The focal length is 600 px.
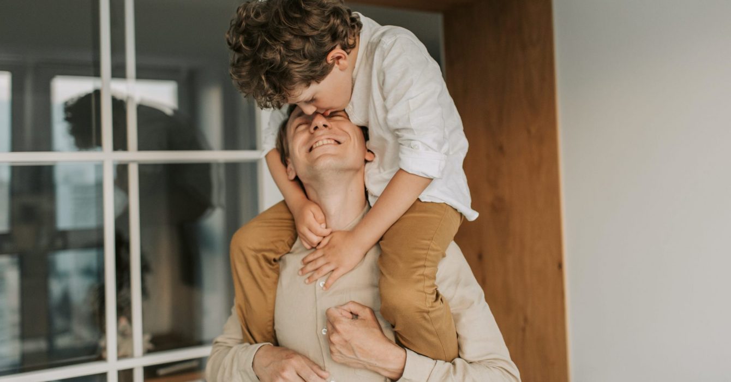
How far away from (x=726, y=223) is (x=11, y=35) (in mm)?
2422

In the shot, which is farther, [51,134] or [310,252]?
[51,134]

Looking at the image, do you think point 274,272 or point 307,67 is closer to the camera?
point 307,67

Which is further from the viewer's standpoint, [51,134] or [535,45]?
[535,45]

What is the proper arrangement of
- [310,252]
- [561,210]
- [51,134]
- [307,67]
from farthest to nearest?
[561,210] → [51,134] → [310,252] → [307,67]

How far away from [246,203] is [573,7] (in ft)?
5.04

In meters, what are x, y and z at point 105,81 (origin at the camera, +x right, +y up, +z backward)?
(-0.95, 0.40, -2.20)

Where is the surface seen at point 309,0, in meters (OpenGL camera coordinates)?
(-0.13, 0.44, -1.39)

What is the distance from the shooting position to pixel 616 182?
2262mm

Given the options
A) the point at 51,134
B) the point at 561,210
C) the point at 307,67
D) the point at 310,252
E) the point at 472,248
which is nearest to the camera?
the point at 307,67

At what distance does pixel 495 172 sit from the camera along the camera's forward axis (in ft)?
9.39

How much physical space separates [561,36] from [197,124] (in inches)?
59.8

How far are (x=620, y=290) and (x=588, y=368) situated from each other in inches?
15.2

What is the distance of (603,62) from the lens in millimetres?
2293

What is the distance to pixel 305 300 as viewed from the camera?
1.59 m

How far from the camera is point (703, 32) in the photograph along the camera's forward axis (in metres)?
1.91

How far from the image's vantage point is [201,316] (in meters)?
2.38

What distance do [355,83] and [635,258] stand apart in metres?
1.32

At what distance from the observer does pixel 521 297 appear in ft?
8.96

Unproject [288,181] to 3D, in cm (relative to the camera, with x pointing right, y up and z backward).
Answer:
(-22, 3, -170)

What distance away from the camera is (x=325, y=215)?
1.65m

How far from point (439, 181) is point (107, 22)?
4.78 feet

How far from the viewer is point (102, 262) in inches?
86.7
